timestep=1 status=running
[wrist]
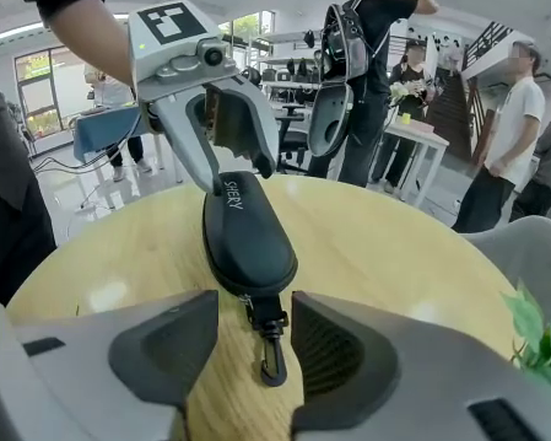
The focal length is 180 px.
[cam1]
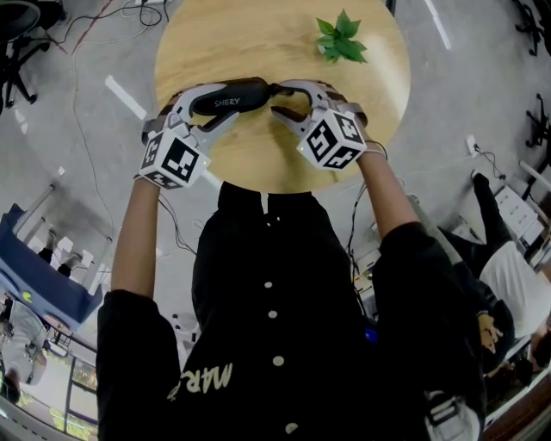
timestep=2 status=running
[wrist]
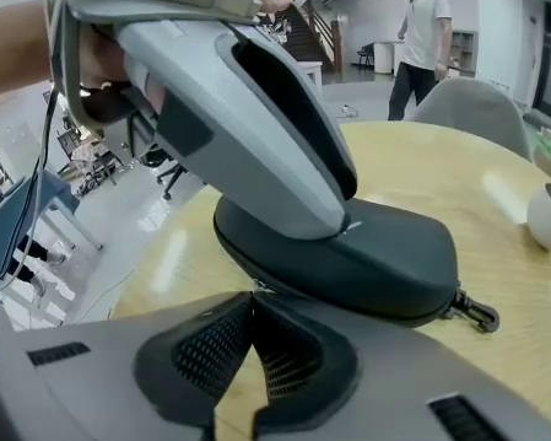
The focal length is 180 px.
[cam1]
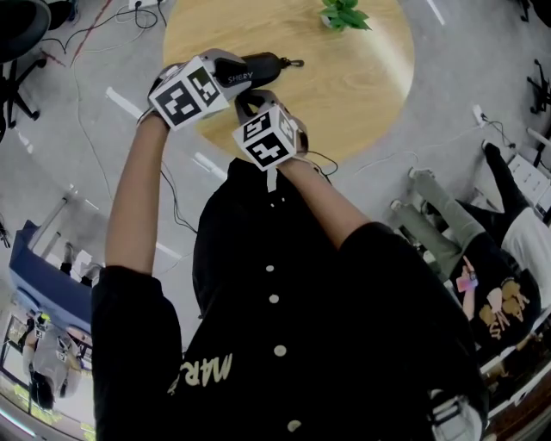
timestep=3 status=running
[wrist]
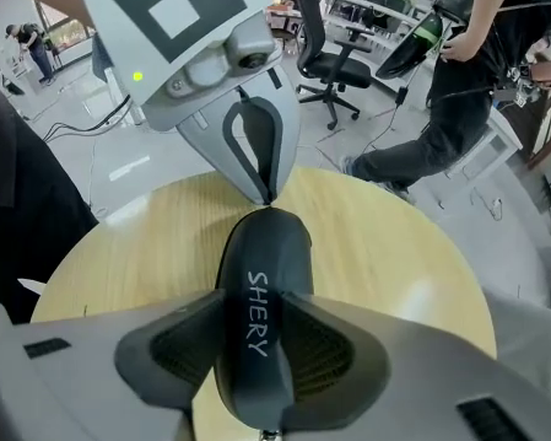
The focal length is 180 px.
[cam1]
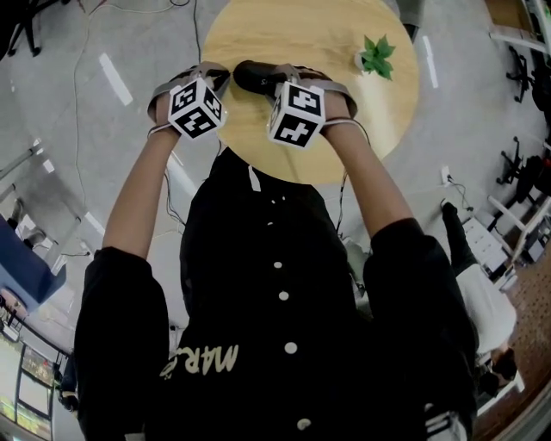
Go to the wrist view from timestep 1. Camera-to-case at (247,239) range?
5.5 inches
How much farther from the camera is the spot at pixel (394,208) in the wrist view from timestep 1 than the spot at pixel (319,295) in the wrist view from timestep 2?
8.1 inches
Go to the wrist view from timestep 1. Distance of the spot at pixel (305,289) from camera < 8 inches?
yes
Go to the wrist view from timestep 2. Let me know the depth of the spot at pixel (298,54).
166.7 inches
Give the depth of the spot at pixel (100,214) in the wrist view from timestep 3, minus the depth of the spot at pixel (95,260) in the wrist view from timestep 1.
29.4 inches
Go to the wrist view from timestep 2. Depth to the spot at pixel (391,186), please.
7.0 inches
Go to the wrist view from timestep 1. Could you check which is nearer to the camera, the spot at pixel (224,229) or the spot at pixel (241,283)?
the spot at pixel (241,283)
